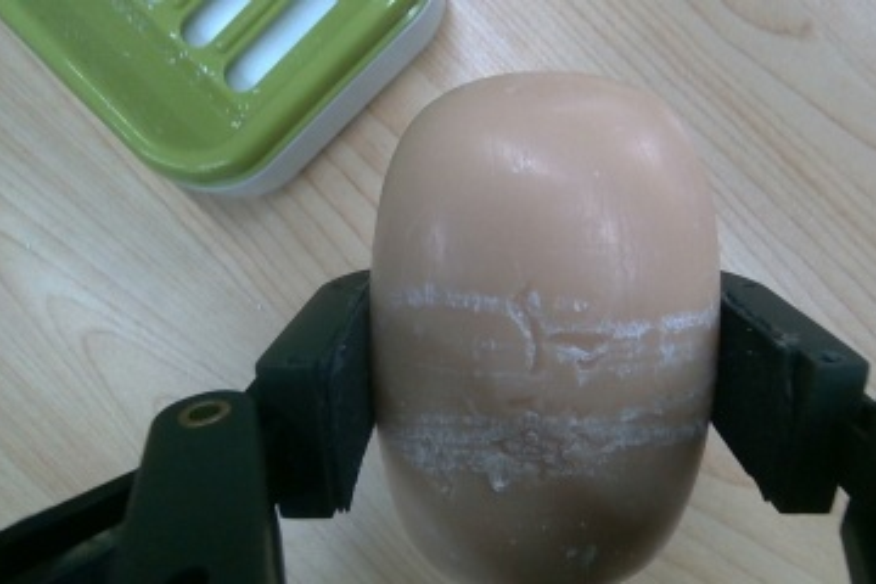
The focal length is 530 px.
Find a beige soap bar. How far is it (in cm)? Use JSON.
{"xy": [546, 261], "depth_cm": 7.1}
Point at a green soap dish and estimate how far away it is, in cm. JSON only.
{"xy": [227, 83], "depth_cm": 14.9}
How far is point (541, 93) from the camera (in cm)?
7.5
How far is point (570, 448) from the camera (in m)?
0.076
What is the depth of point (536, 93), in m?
0.075
